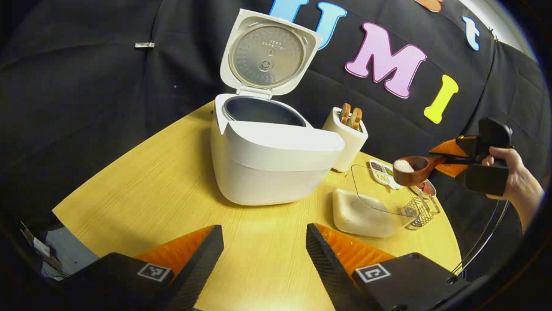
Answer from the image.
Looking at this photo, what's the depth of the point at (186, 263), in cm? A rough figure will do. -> about 9 cm
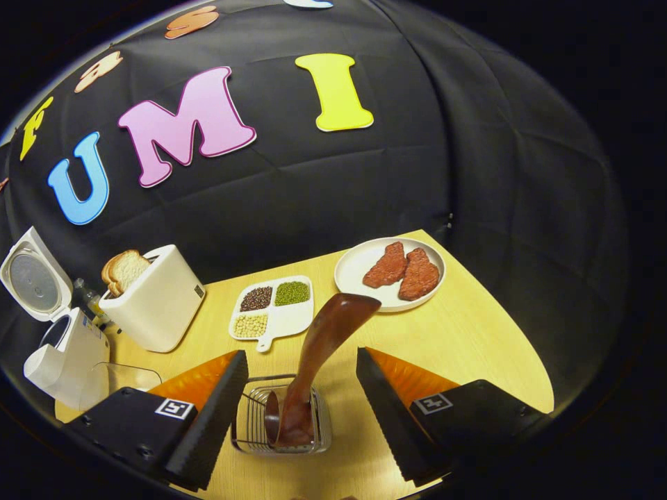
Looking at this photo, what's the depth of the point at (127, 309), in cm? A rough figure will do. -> about 24 cm
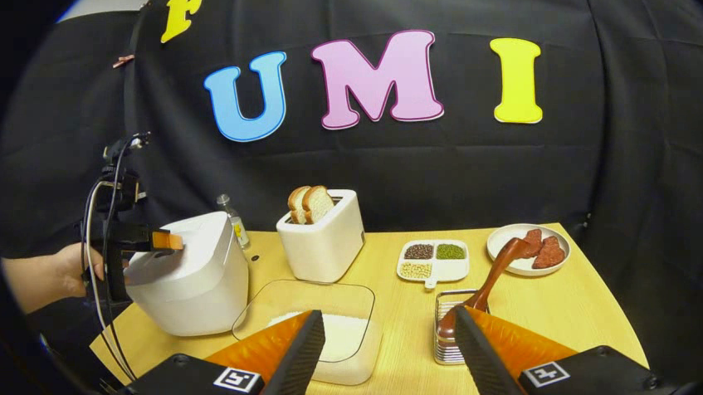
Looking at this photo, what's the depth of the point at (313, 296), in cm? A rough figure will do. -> about 45 cm
